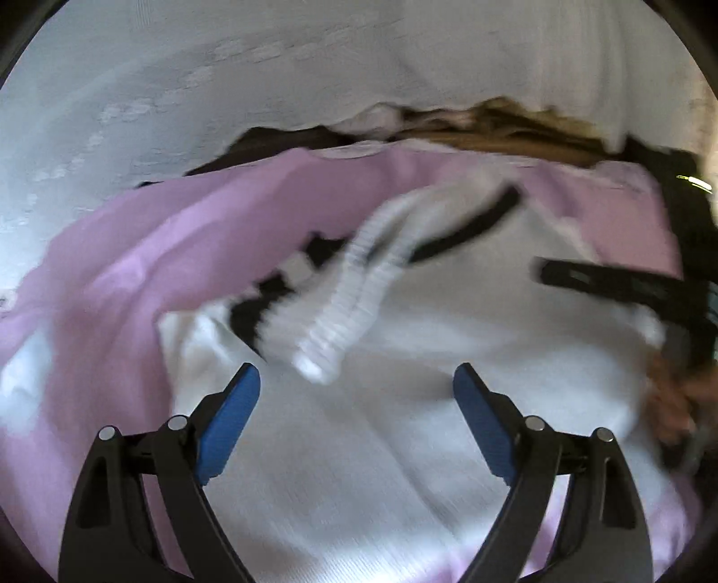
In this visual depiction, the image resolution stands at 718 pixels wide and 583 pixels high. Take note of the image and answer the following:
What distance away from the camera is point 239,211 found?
26.1cm

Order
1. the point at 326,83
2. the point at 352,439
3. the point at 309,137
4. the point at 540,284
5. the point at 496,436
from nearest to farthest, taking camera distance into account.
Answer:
1. the point at 496,436
2. the point at 352,439
3. the point at 540,284
4. the point at 326,83
5. the point at 309,137

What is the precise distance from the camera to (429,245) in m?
0.212

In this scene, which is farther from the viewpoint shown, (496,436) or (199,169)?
(199,169)

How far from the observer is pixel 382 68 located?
13.22 inches

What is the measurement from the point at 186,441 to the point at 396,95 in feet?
1.649

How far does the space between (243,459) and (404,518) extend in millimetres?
80

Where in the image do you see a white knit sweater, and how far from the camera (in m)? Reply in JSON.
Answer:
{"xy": [404, 449], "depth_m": 0.112}

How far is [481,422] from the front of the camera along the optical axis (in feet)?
0.275

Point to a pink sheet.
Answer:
(112, 278)

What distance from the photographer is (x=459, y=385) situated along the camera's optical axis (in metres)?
0.112

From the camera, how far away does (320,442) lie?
114 millimetres

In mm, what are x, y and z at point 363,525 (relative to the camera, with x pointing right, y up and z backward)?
(3, -101, -90)

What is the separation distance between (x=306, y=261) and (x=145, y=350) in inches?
5.50

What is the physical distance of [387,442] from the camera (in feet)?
0.373

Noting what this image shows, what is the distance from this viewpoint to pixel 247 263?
0.216 meters

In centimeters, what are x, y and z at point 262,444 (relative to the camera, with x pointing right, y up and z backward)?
(-4.5, -7.2, -11.3)

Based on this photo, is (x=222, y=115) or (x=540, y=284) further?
(x=222, y=115)

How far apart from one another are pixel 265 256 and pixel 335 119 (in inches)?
12.44
